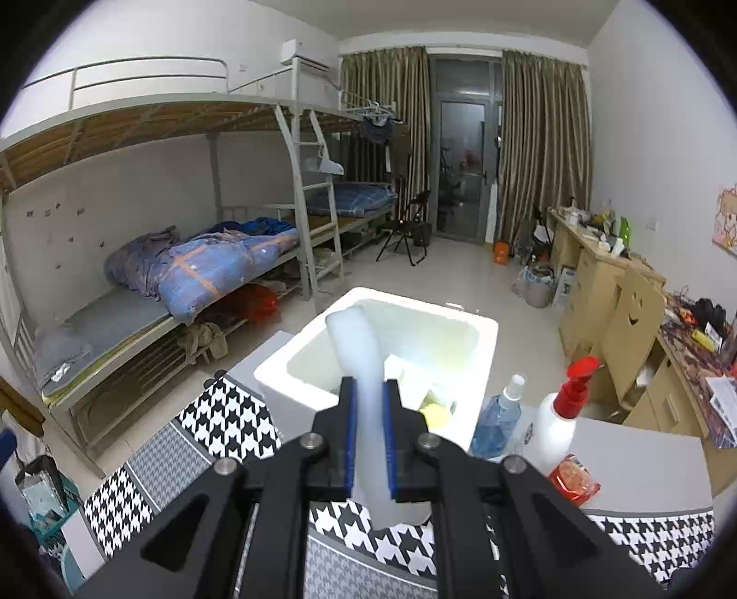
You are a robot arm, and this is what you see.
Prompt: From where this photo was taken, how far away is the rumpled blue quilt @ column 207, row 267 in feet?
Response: I'd say 3.6 feet.

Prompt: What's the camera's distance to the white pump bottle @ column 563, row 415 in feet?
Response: The camera is 0.6 feet from the white pump bottle @ column 563, row 415.

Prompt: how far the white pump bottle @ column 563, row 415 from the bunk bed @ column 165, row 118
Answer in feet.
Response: Straight line: 6.4 feet.

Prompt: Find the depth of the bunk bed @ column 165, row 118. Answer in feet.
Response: Maybe 3.2 feet.

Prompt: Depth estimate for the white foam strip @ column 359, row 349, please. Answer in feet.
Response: The white foam strip @ column 359, row 349 sits about 0.5 feet away.

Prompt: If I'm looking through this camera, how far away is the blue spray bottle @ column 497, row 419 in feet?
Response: I'd say 0.9 feet.

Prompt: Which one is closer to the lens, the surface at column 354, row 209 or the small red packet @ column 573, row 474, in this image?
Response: The small red packet @ column 573, row 474 is in front.

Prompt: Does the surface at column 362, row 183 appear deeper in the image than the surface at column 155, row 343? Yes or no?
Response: yes

